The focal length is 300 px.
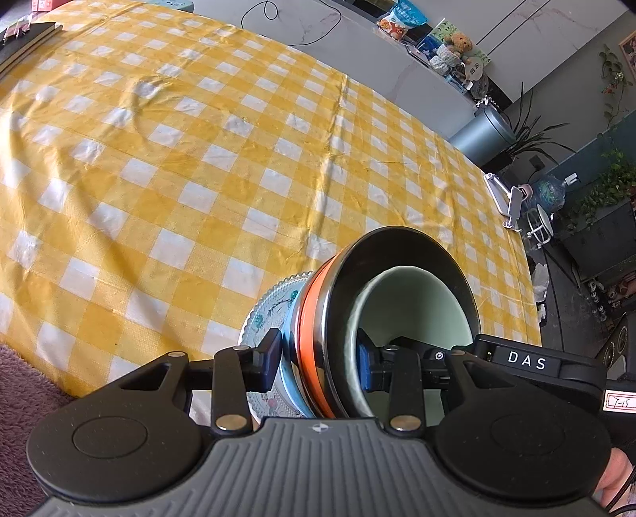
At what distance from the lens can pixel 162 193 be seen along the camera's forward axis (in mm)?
219

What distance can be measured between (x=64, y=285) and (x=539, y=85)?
2.224 m

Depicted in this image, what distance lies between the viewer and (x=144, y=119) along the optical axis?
0.234 metres

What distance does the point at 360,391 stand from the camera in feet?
0.357

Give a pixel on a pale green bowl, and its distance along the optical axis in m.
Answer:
[413,302], 0.163 m

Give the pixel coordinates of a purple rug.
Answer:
(20,389)

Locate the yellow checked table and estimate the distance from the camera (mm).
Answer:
(198,159), 249 mm

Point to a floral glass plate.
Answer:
(270, 314)

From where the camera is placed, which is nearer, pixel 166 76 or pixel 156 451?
pixel 156 451

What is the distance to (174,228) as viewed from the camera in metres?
0.215

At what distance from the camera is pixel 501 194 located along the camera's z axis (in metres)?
0.575

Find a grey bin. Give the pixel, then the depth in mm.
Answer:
(481,135), 1265 mm

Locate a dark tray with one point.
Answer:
(24,39)

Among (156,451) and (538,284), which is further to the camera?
(538,284)

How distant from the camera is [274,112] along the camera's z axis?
0.325 metres

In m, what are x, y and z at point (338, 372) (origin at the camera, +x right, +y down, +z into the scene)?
(0.008, 0.043, 0.114)

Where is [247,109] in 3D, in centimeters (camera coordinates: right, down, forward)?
(-8.4, -18.2, 30.5)

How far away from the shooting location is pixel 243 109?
30.2cm

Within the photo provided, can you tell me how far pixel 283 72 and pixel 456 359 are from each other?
43.8 centimetres

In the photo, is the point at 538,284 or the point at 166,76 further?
the point at 538,284

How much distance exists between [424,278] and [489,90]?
1.925 metres

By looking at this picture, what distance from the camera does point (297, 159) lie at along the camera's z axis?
31.1 centimetres

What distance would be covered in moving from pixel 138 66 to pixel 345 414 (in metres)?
0.411
